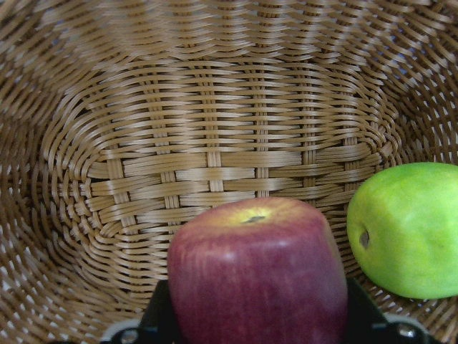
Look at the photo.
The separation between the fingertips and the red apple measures 4 cm.
